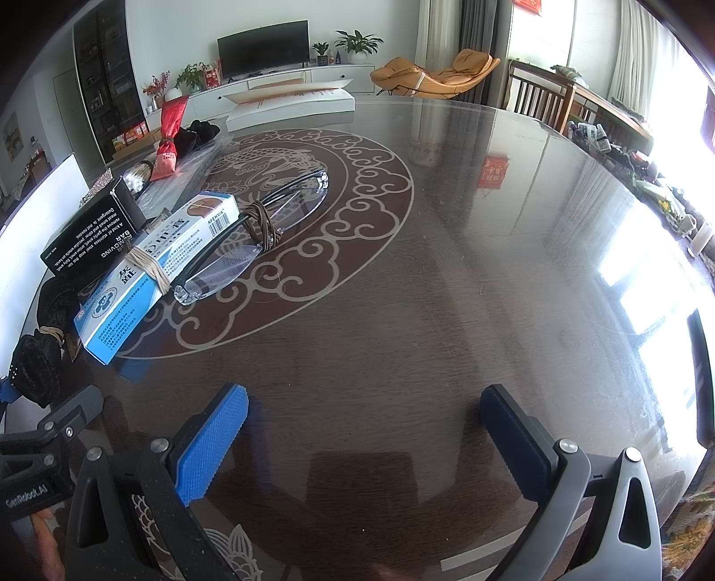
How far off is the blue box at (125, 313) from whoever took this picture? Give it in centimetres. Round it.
It's roughly 12 cm from the lens.

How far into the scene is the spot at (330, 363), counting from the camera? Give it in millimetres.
Looks like 126 mm.

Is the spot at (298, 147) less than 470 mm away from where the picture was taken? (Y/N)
Y

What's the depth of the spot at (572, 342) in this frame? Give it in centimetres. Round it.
13 cm, roughly.

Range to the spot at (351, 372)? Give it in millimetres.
124 mm, roughly.

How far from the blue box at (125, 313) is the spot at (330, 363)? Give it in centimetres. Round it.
Somewhere around 13 cm.

